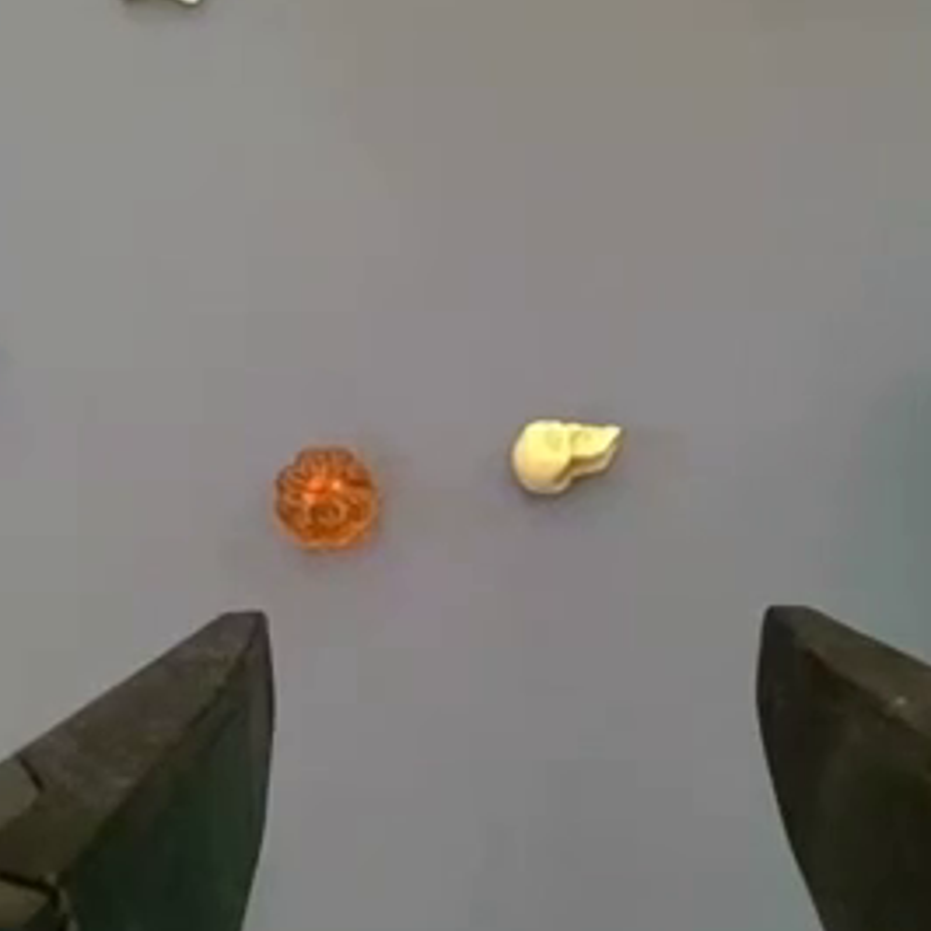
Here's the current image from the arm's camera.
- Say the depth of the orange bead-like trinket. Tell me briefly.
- 0.258 metres or so.
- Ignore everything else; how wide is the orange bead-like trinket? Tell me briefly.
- About 0.023 metres across.
